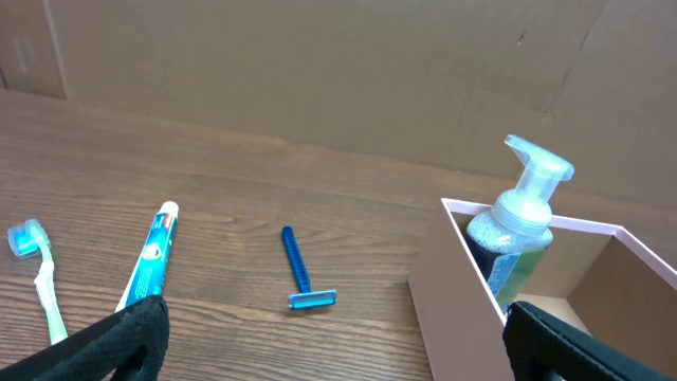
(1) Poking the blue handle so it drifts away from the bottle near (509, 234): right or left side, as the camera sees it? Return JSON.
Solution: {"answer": "right"}
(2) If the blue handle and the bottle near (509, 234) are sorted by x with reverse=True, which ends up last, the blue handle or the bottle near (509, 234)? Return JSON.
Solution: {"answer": "the blue handle"}
